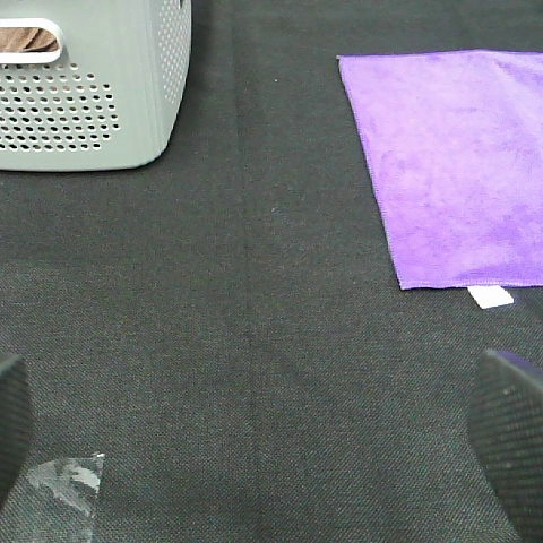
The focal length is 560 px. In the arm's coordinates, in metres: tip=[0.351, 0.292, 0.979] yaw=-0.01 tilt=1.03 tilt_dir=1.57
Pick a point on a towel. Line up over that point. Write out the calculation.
Towel: at (490, 170)
Where the gripper would land: below the picture
Offset right in the picture ≈ 0.193 m
Offset up in the picture ≈ 0.275 m
Picture right, in the arm's axes = (cos(yaw), sin(yaw)) = (cos(-0.01), sin(-0.01)) = (1.000, -0.010)
Picture up, in the arm's axes = (-sin(yaw), cos(yaw)) = (0.010, 1.000)
Move = offset right × picture right + offset up × picture up = 0.193 × (1.000, -0.010) + 0.275 × (0.010, 1.000) = (0.196, 0.273) m
New position = tip + move = (0.351, 0.292) + (0.196, 0.273) = (0.547, 0.565) m
Distance to move = √(0.196² + 0.273²) = 0.336 m
Lined up already (within 0.02 m)? 0.336 ≥ 0.02, so no
